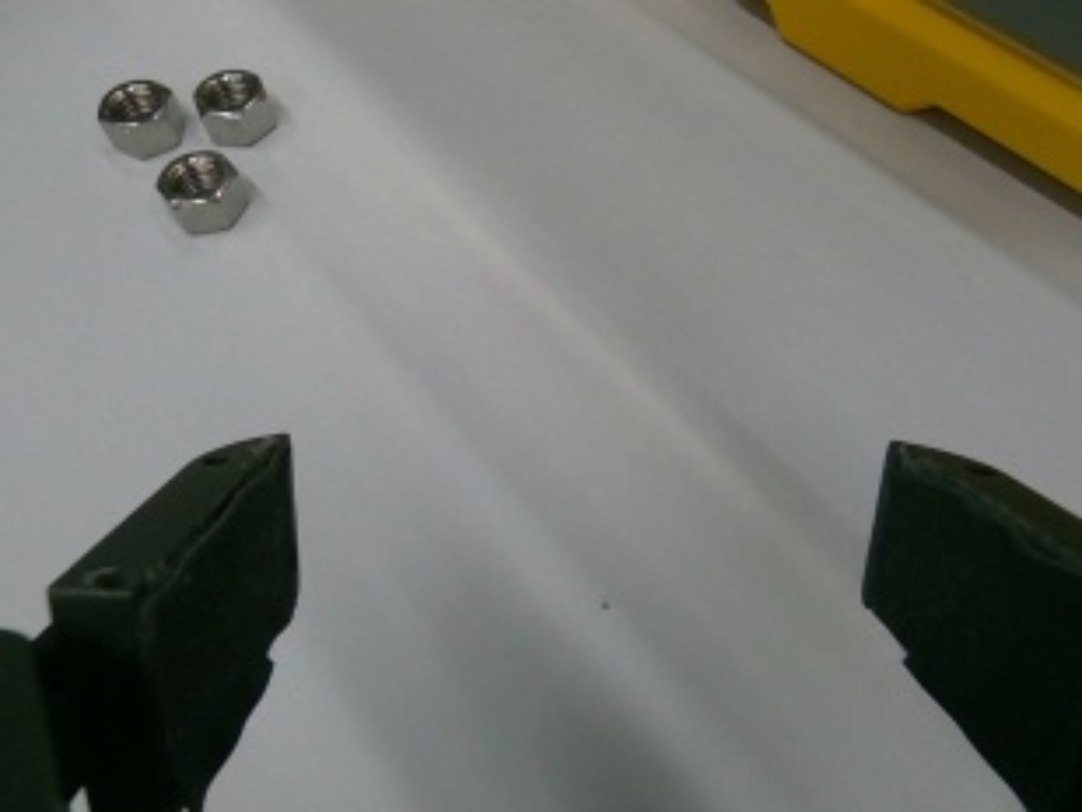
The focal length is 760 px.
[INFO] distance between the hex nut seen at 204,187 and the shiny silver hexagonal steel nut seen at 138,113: 0.040 m.
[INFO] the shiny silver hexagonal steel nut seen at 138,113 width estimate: 0.021 m.
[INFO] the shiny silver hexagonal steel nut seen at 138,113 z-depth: 0.238 m.
